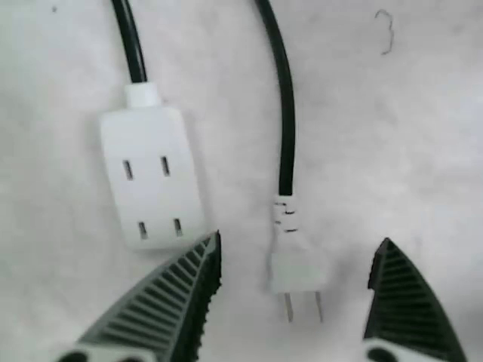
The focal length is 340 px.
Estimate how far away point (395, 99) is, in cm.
13.0
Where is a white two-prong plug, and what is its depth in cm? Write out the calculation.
Pixel: (294, 265)
Edges: (271, 258), (315, 258)
Apparent size = 315 - 271 = 44 px
Physical size ≈ 2.0 cm
Distance from the camera = focal length · physical size / apparent size = 340 · 2.0 / 44 = 15.5 cm
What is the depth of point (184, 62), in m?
0.128
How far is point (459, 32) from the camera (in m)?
0.122
